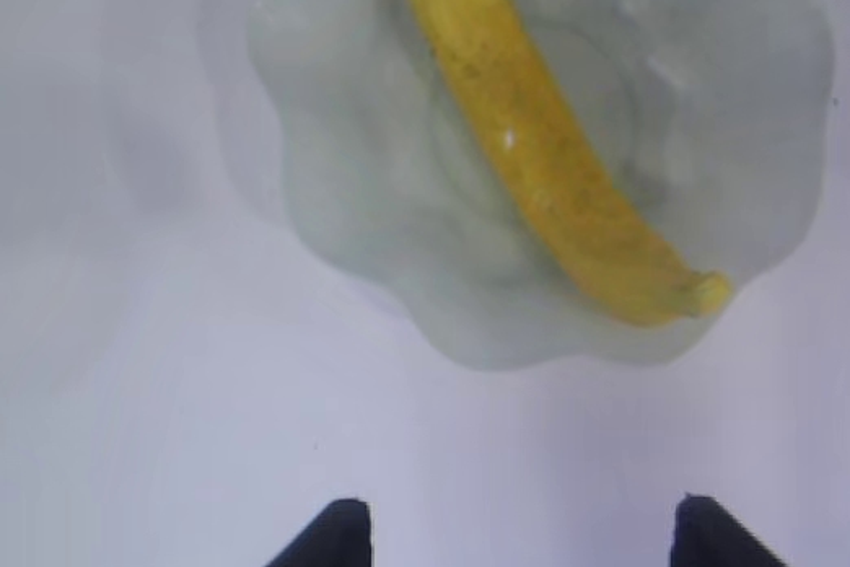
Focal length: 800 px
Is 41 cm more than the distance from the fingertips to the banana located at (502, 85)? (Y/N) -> Y
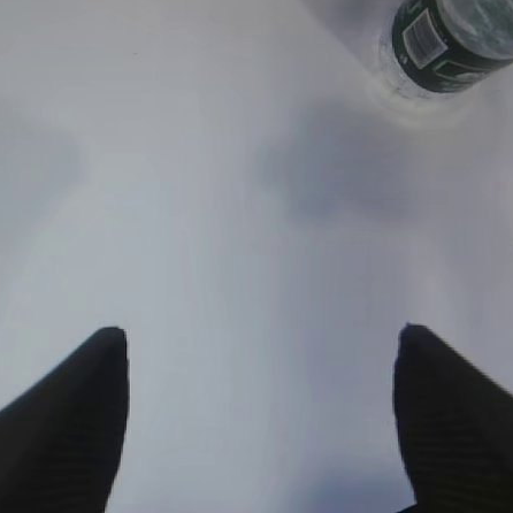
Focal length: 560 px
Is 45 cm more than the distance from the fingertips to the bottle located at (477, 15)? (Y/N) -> Y
